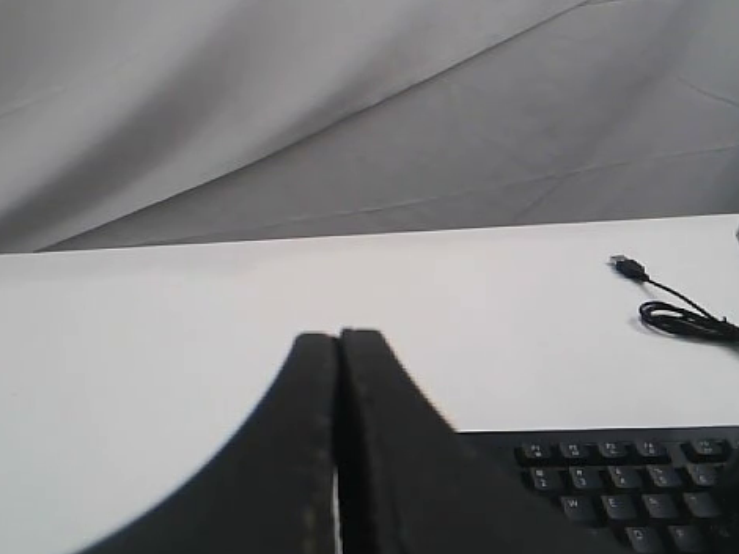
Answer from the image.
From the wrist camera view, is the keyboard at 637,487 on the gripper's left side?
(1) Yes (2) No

(2)

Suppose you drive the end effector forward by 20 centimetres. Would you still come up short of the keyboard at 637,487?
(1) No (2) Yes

(1)

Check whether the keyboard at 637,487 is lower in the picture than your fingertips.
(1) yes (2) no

(1)

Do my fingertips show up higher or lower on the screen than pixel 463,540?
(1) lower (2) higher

(2)

